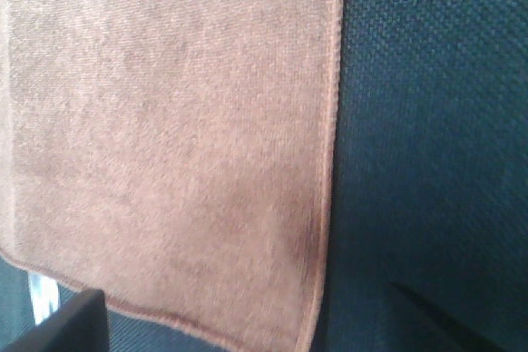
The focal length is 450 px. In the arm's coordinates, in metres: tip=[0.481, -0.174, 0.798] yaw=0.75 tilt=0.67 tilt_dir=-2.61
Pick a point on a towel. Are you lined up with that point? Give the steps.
Towel: pixel (166, 154)
Where the gripper would land, going straight down: (316, 270)
Gap right in the picture ≈ -0.073 m
Gap up in the picture ≈ 0.034 m
Picture right, in the arm's axes = (cos(yaw), sin(yaw)) = (cos(0.75), sin(0.75)) = (0.732, 0.682)
Picture up, in the arm's axes = (-sin(yaw), cos(yaw)) = (-0.682, 0.732)
Move = gap right · picture right + gap up · picture up = -0.073 · (0.732, 0.682) + 0.034 · (-0.682, 0.732) = (-0.077, -0.025) m
Goal = tip + move = (0.481, -0.174) + (-0.077, -0.025) = (0.404, -0.199) m
Length of the move = √((-0.077)² + (-0.025)²) = 0.081 m
Lined up (within 0.02 m)? 0.081 ≥ 0.02, so no
